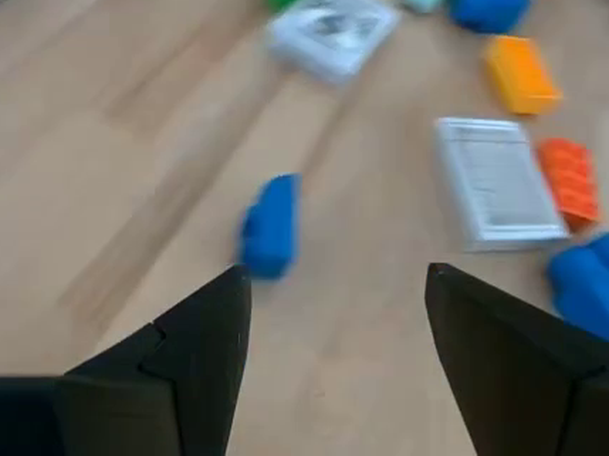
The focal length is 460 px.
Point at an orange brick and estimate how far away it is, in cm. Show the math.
Pixel: (564, 156)
Opposite edges: (555, 137), (592, 224)
Apparent size = √((592 - 555)² + (224 - 137)²) = 95 px
Physical size ≈ 6.6 cm
Distance = focal length · physical size / apparent size = 460 · 6.6 / 95 = 32.0 cm
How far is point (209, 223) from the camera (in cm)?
25.1
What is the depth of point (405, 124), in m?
0.325
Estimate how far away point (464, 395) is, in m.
0.086
